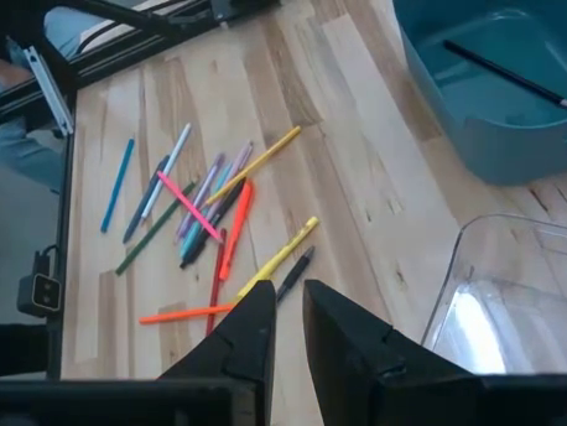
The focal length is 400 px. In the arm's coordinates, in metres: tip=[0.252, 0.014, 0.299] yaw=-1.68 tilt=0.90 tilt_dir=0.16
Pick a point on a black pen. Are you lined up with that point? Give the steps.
Black pen: pixel (199, 243)
Going straight down, the gripper lands at: (366, 400)
Gap right in the picture ≈ -0.180 m
Gap up in the picture ≈ 0.188 m
Picture right, in the arm's axes = (cos(yaw), sin(yaw)) = (cos(-1.68), sin(-1.68)) = (-0.109, -0.994)
Picture up, in the arm's axes = (-sin(yaw), cos(yaw)) = (0.994, -0.109)
Move = gap right × picture right + gap up × picture up = -0.180 × (-0.109, -0.994) + 0.188 × (0.994, -0.109) = (0.206, 0.158) m
Target = tip + move = (0.252, 0.014) + (0.206, 0.158) = (0.458, 0.172) m
Length of the move = √(0.206² + 0.158²) = 0.260 m
Lined up (within 0.02 m)? 0.260 ≥ 0.02, so no
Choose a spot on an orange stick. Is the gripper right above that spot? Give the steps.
Orange stick: pixel (245, 197)
Going straight down, the gripper lands at: (366, 400)
Gap right in the picture ≈ -0.118 m
Gap up in the picture ≈ 0.242 m
Picture right, in the arm's axes = (cos(yaw), sin(yaw)) = (cos(-1.68), sin(-1.68)) = (-0.109, -0.994)
Picture up, in the arm's axes = (-sin(yaw), cos(yaw)) = (0.994, -0.109)
Move = gap right × picture right + gap up × picture up = -0.118 × (-0.109, -0.994) + 0.242 × (0.994, -0.109) = (0.253, 0.091) m
Target = tip + move = (0.252, 0.014) + (0.253, 0.091) = (0.505, 0.105) m
Length of the move = √(0.253² + 0.091²) = 0.269 m
Lined up (within 0.02 m)? 0.269 ≥ 0.02, so no
